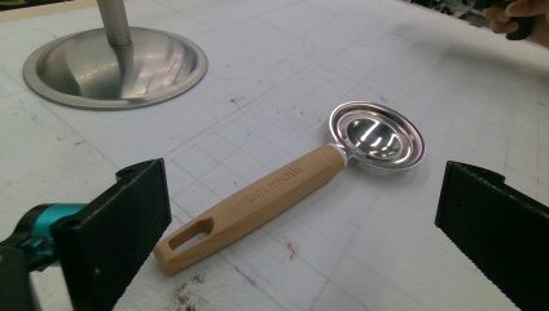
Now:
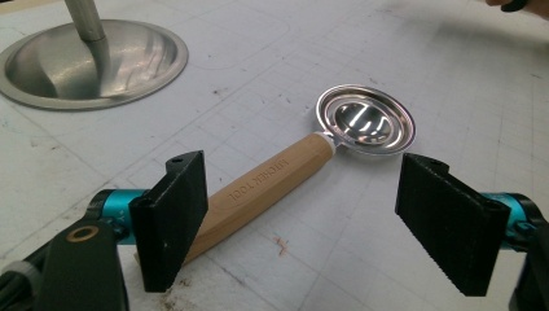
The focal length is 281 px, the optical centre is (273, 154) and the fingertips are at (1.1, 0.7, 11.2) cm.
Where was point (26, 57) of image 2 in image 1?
[56, 58]
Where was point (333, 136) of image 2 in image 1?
[345, 149]
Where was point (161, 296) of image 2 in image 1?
[175, 289]
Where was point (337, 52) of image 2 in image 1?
[349, 70]
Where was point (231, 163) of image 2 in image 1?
[245, 169]
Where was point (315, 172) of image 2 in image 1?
[326, 182]
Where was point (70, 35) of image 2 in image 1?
[99, 39]
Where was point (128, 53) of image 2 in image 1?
[151, 59]
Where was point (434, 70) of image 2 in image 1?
[442, 92]
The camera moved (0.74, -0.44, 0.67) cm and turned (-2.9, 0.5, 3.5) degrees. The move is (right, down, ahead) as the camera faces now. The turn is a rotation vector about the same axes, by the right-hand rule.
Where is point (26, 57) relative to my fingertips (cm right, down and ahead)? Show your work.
In image 1: (56, 58)
Lens distortion: small
Without the rotation = (56, 58) rotated by (2.9, -0.5, -3.5) degrees = (42, 55)
Shift in x = 42 - 26 = 16 px
Pixels from centre = 42 - 273 = -231 px
Depth = (focal length × move right - pixels from centre × move ahead) / shift = (281 × 0.74 - (-231) × 0.67) / 16 = (207.94 - (-154.77)) / 16 = 362.71 / 16 = 22.7 cm
Right of the camera ≈ -20.1 cm
Down from the camera ≈ -7.9 cm
Offset = (right, down, depth) - fingertips = (-20.1, -7.9, 22.7) - (1.1, 0.7, 11.2) = (-21.2, -8.6, 11.5) cm
Between the fingers? no
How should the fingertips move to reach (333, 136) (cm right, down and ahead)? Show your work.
In image 1: (345, 149)
Lens distortion: small
Without the rotation = (345, 149) rotated by (2.9, -0.5, -3.5) degrees = (342, 130)
Shift in x = 342 - 333 = 9 px, too small to triangulate
Depth ≈ 19.1 cm
Right of the camera = (x - centre x) × depth / focal length = (333 - 273) × 19.1 / 281 = 4.1 cm
Down from the camera = (y - centre y) × depth / focal length = (136 - 154) × 19.1 / 281 = -1.2 cm
Offset = (right, down, depth) - fingertips = (4.1, -1.2, 19.1) - (1.1, 0.7, 11.2) = (3.0, -1.9, 7.9) cm
Between the fingers? no
